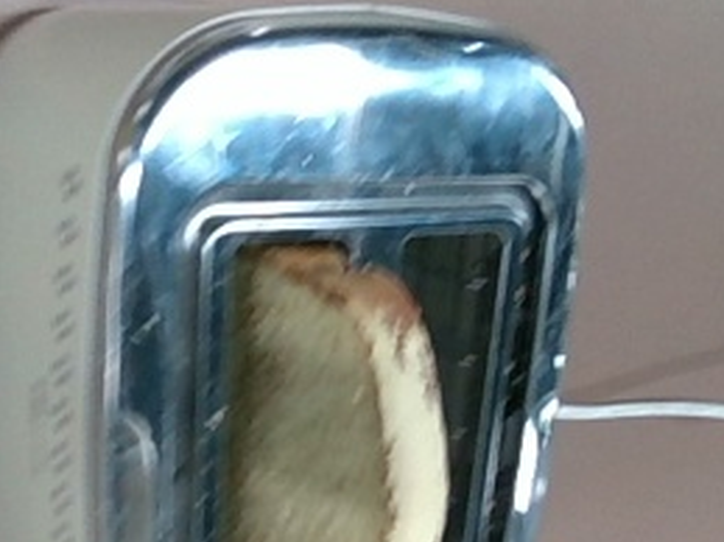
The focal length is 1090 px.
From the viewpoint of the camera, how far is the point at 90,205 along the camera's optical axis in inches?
10.76

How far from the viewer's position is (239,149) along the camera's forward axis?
27.3 centimetres

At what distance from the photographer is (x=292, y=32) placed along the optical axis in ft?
0.908

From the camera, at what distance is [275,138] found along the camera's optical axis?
277 mm

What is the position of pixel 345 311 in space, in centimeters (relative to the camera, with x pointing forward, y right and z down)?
(27.2, -0.5, 1.0)

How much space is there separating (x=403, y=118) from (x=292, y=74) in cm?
3.5

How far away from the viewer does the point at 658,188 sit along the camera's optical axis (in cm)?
61.0

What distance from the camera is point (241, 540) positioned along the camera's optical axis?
0.305m

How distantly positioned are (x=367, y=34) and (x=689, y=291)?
404mm

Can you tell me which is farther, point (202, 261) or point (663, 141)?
point (663, 141)

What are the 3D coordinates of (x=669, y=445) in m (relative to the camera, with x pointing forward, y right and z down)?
(0.664, 0.181, 0.106)

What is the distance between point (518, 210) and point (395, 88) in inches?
2.27

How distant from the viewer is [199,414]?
0.930 feet

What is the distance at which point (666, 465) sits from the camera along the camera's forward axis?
66.7 centimetres

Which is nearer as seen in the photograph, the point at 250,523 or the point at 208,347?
the point at 208,347

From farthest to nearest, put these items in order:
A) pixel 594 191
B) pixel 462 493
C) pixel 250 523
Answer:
pixel 594 191
pixel 462 493
pixel 250 523

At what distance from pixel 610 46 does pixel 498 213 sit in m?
0.277

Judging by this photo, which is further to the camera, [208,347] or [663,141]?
[663,141]

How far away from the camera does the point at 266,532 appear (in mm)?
299

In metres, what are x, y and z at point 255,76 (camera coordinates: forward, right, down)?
(0.272, -0.027, -0.047)

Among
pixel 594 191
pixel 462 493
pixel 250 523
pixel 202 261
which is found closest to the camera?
pixel 202 261

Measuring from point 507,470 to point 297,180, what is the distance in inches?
5.08

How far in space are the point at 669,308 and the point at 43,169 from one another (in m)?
0.424
